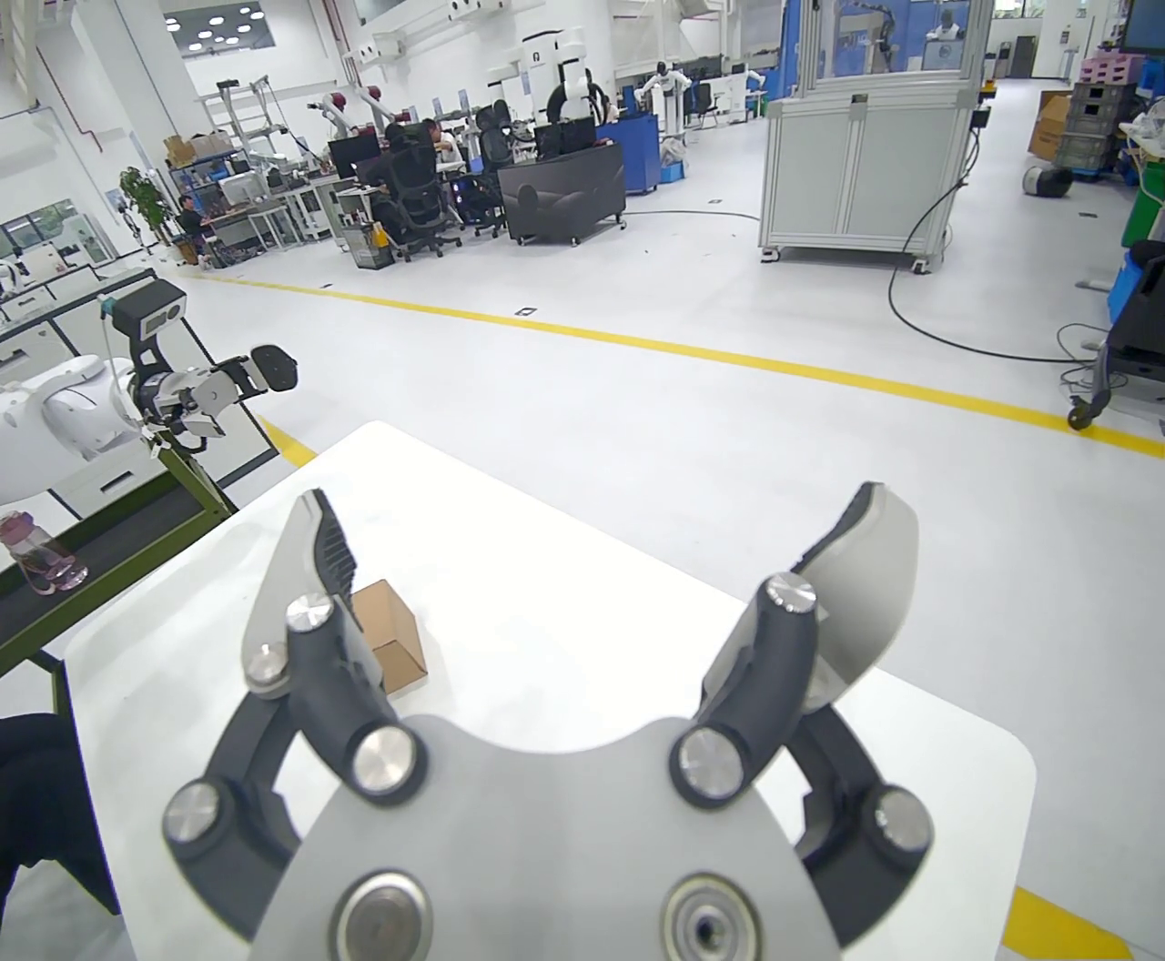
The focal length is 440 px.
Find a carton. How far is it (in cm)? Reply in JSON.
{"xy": [393, 632], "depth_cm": 41.6}
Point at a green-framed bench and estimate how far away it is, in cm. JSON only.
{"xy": [146, 537], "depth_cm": 90.8}
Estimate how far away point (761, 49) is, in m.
5.468
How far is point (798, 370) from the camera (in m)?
1.846
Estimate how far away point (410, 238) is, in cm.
345.7
